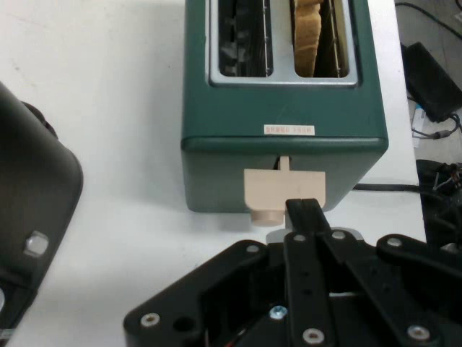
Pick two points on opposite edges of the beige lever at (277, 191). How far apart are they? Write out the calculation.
Physical size: about 5.1 cm
Edges: (245, 203), (325, 174)
Size in the image = sqrt((325 - 245)^2 + (203 - 174)^2) = 85 px
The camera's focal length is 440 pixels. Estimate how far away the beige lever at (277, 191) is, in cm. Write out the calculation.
Distance = focal length * physical size / size in the image = 440 * 5.1 / 85 = 26.4 cm
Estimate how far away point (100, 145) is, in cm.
41.7
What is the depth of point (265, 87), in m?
0.265
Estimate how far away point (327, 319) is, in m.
0.099
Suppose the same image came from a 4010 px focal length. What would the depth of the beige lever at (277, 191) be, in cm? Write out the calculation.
Distance = focal length * physical size / size in the image = 4010 * 5.1 / 85 = 240.6 cm
